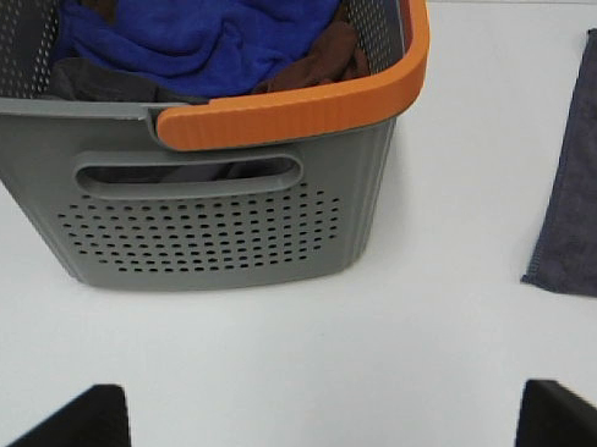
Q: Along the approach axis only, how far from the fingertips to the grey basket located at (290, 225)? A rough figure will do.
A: Approximately 27 cm.
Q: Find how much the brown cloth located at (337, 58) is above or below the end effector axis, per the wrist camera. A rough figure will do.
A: 6 cm up.
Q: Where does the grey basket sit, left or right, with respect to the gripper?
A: Left.
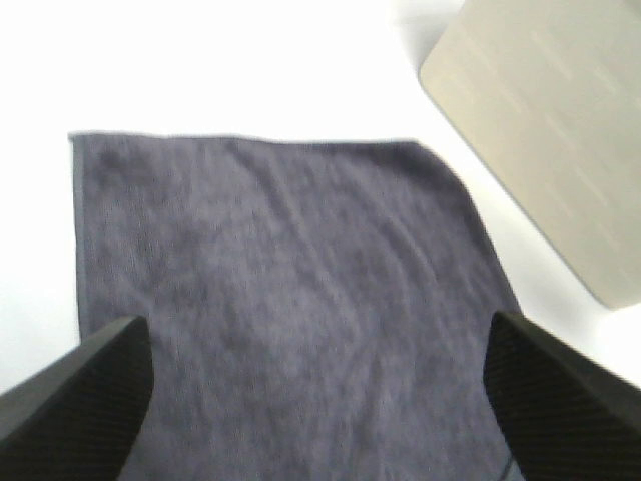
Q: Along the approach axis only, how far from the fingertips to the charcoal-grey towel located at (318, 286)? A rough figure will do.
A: Approximately 21 cm.
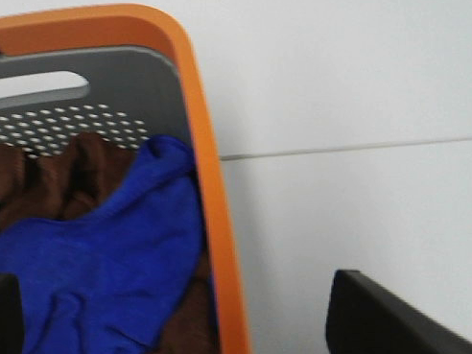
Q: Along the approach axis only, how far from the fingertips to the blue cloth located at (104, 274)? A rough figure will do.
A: Approximately 19 cm.
